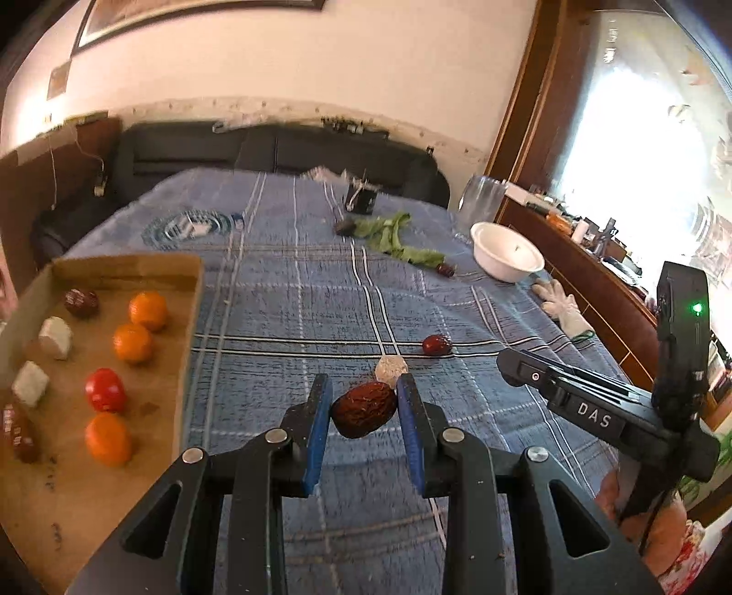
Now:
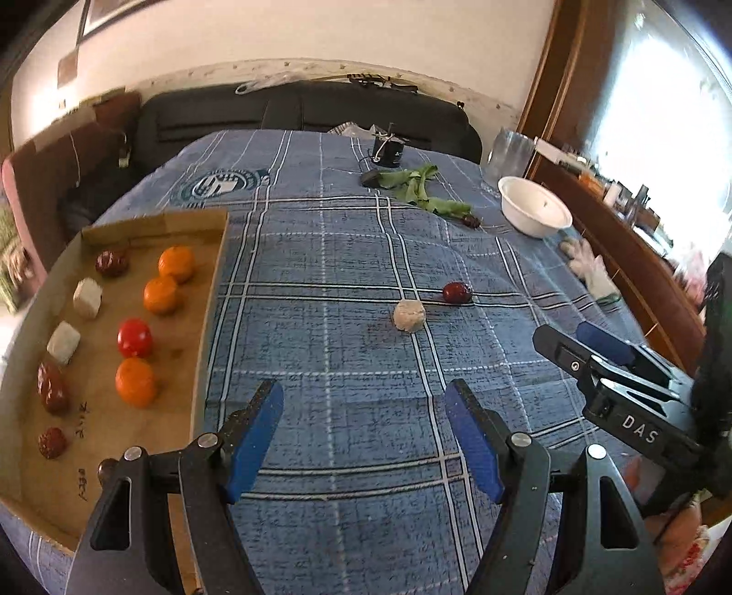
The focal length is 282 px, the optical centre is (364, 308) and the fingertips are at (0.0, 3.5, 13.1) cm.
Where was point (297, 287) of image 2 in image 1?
[274, 342]
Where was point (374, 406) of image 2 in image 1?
[363, 467]
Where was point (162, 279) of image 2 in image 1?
[134, 327]
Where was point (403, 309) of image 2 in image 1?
[385, 365]
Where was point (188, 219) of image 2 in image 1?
[161, 262]
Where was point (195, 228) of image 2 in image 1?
[168, 273]
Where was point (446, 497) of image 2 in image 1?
[443, 548]
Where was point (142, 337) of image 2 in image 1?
[114, 390]
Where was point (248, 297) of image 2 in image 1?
[224, 352]
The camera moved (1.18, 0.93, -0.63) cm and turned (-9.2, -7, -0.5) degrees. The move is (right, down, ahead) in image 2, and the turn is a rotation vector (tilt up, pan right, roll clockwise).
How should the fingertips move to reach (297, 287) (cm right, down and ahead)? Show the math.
In image 1: (274, 342)
Lens distortion: too large to triangulate
Estimated depth ~ 24.2 cm
Right of the camera ~ -5.9 cm
Down from the camera ~ -1.8 cm
From the fingertips = (right, down, depth) - fingertips = (-5.9, -1.8, 24.2) - (0.0, 3.5, 13.1) = (-5.9, -5.3, 11.1) cm
Would the fingertips close on that exact spot? no
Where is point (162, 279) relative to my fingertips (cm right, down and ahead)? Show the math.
In image 1: (134, 327)
Lens distortion: too large to triangulate
Estimated depth ~ 18.3 cm
Right of the camera ~ -16.3 cm
Down from the camera ~ -2.3 cm
From the fingertips = (right, down, depth) - fingertips = (-16.3, -2.3, 18.3) - (0.0, 3.5, 13.1) = (-16.3, -5.8, 5.2) cm
Would the fingertips close on that exact spot? no
